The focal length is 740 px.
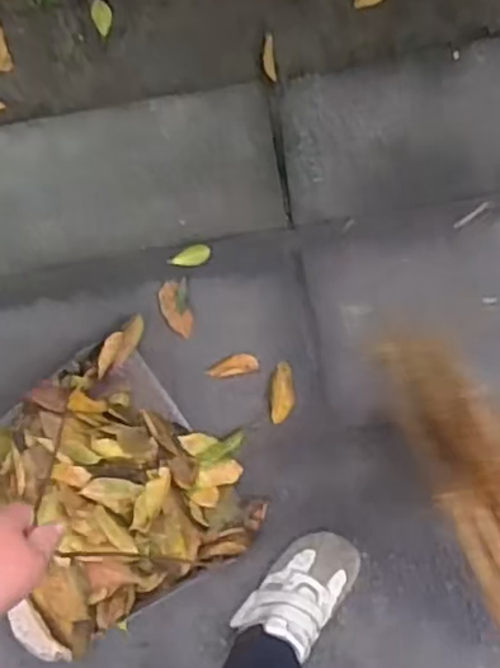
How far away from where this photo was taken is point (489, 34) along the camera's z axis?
3.467 feet

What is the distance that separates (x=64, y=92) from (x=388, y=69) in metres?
0.46

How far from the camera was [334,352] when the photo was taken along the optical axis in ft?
3.58

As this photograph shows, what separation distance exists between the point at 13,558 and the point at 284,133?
74.7 centimetres

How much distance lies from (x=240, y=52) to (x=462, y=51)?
30.7cm

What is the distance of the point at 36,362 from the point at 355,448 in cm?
48.9

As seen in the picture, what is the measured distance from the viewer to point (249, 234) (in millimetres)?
1095

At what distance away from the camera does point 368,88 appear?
3.390 feet

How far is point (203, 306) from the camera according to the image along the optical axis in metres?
1.10

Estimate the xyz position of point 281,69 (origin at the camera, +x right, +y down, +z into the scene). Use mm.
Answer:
(43, -371, 1062)

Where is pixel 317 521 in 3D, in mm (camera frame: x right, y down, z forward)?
(98, 271, 1063)

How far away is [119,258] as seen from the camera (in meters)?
1.09

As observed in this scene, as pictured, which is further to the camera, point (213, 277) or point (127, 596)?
point (213, 277)

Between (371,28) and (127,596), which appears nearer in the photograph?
(127,596)

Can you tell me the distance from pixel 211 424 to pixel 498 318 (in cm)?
44.7

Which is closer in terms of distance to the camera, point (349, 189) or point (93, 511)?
point (93, 511)

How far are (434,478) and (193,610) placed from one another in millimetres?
441

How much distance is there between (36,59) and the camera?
108.2cm

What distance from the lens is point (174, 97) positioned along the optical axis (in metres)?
1.07

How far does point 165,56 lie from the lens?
1077 millimetres

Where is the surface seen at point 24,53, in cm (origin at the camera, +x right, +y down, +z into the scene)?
(-32.6, -40.4, 108.7)
